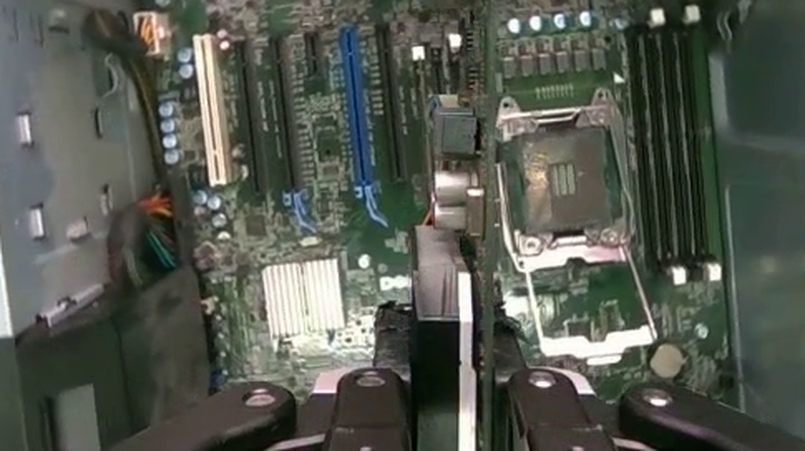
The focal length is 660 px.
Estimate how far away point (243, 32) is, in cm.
37.9
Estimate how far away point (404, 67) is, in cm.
37.8
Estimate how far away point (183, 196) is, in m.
0.371
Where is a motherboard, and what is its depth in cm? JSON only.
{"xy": [316, 80], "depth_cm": 37.9}
